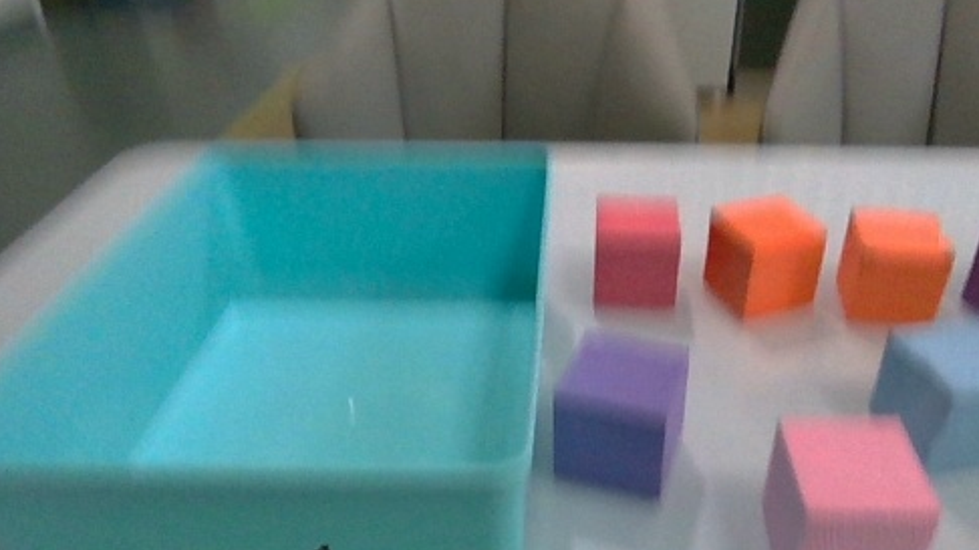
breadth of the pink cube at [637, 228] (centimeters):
5.6
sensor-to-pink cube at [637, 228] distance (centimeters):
54.7
